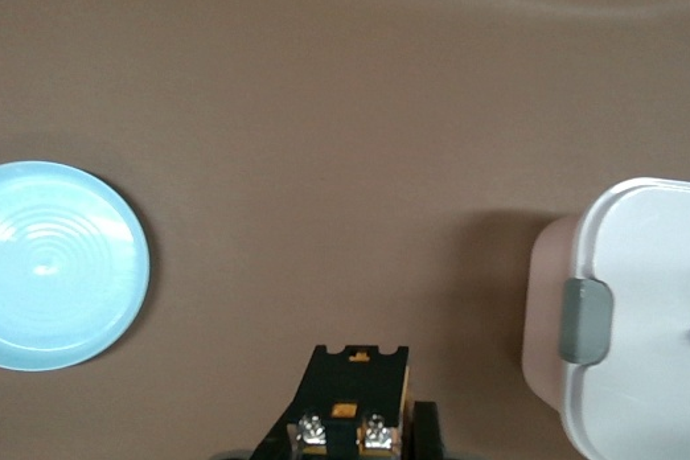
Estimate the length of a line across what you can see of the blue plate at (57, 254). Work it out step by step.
Actual span ≈ 18.1 cm
Edges: (56, 164), (56, 368)
Apparent span = 368 - 164 = 204 px
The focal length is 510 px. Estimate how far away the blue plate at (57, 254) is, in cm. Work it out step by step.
Depth = focal length * actual span / apparent span = 510 * 18.1 / 204 = 45.2 cm
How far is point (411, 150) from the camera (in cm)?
52.4
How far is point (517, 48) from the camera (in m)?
0.545
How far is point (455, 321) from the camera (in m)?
0.534
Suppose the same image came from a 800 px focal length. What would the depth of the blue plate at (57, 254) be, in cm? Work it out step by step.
Depth = focal length * actual span / apparent span = 800 * 18.1 / 204 = 71.0 cm
